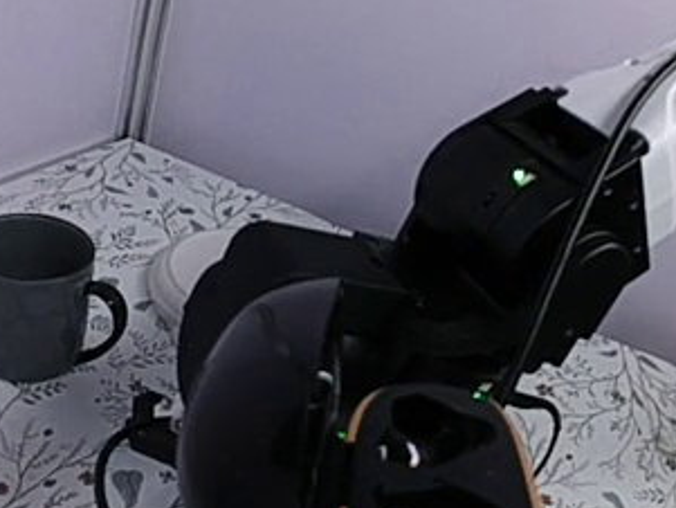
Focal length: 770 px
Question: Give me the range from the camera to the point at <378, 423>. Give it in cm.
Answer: 9.2

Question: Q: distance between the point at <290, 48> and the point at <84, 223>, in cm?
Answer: 30.7

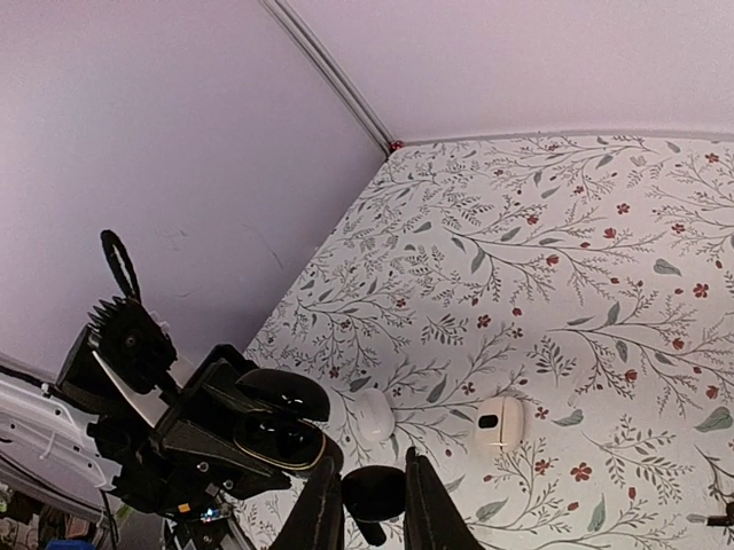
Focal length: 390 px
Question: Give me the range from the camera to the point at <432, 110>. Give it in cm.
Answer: 68.7

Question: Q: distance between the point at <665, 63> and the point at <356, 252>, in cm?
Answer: 54.6

